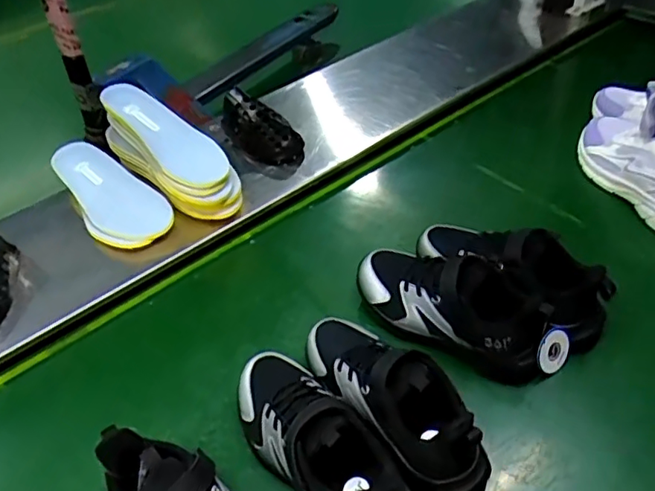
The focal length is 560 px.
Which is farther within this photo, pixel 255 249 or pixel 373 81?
pixel 373 81

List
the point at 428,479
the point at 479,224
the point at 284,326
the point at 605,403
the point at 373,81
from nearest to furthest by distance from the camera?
the point at 428,479
the point at 605,403
the point at 284,326
the point at 479,224
the point at 373,81

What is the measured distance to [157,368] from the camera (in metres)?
0.615

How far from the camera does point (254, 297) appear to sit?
2.273 ft

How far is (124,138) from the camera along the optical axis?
2.529ft

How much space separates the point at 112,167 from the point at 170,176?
127 mm

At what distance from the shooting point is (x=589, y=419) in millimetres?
541

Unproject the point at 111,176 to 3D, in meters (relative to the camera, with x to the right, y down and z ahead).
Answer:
(-0.300, -0.095, 0.776)

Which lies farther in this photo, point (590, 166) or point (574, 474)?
point (590, 166)

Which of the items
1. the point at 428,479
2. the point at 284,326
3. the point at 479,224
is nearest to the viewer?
the point at 428,479

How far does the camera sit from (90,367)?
608mm

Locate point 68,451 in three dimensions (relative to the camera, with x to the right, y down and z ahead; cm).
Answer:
(-25.3, 20.1, 54.8)

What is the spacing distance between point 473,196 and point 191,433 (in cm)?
49.1

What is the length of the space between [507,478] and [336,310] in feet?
0.861

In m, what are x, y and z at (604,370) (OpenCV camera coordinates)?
(0.285, 0.129, 0.576)

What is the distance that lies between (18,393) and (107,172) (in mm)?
323

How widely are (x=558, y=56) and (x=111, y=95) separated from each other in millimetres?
810

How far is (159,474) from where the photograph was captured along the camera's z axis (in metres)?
0.420

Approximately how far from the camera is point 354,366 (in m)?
0.524

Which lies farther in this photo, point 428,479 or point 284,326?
point 284,326

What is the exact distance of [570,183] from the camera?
0.789 metres

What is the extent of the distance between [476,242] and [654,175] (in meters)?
0.254

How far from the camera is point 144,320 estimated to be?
0.652 metres
